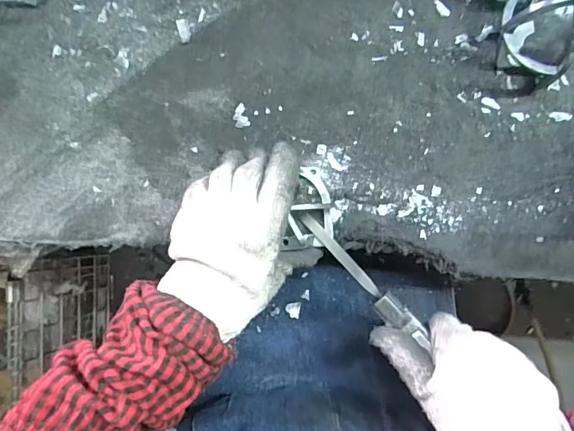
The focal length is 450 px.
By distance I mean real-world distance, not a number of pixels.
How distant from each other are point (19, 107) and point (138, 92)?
0.372ft

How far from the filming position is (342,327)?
0.455 meters

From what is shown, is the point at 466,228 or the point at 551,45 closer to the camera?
the point at 551,45

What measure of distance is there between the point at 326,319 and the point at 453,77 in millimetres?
262

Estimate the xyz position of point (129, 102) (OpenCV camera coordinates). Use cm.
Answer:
(-14.8, -10.5, 42.4)

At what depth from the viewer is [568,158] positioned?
389 millimetres

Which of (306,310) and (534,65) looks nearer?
(534,65)

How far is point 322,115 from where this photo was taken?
41.1cm

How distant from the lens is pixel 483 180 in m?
0.394

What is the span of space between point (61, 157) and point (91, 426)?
24.7 cm

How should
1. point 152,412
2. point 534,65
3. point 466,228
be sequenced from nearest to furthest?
point 152,412
point 534,65
point 466,228

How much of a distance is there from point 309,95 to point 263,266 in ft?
0.546

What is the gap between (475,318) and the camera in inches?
42.85

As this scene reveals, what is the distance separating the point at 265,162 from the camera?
0.374 meters

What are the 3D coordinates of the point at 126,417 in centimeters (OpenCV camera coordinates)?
(-10.7, 13.4, 29.2)

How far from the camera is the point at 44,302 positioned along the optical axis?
0.797 m

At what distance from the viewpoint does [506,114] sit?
395 mm

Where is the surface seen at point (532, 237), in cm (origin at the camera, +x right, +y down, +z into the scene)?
(21.6, 2.0, 38.8)

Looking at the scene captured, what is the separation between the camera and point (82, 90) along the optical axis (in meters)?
0.423

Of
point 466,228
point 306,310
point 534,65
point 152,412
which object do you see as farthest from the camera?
point 306,310

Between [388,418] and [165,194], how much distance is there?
0.294 meters

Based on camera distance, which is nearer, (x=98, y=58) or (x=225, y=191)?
(x=225, y=191)

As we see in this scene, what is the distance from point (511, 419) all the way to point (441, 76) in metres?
0.286
